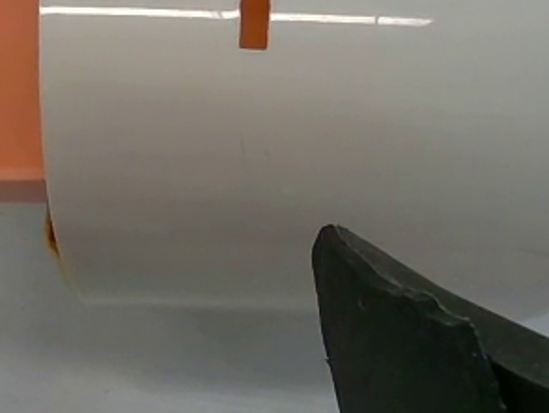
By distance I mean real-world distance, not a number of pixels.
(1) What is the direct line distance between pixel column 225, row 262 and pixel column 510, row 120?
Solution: Roughly 9.1 cm in a straight line.
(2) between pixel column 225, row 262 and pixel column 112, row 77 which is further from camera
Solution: Pixel column 225, row 262 is the more distant one.
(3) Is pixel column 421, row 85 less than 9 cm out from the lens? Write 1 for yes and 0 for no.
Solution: 0
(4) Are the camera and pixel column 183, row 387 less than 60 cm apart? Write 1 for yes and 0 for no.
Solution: 1
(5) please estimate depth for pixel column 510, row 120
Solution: Roughly 20.0 cm from the viewpoint.
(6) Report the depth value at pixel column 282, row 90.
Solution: Maybe 19.1 cm.
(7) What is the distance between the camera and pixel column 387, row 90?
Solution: About 19.4 cm.
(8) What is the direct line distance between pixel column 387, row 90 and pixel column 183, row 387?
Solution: They're about 24.3 cm apart.
